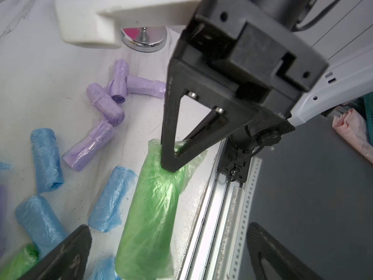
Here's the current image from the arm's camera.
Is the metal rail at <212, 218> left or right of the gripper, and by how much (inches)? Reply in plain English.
The left/right gap between the gripper fingers and the metal rail at <212, 218> measures 3.9 in to the right.
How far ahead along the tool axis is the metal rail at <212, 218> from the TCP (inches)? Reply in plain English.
Ignoring sideways offset, the metal rail at <212, 218> is ahead of the fingertips along the approach axis by 6.3 in.
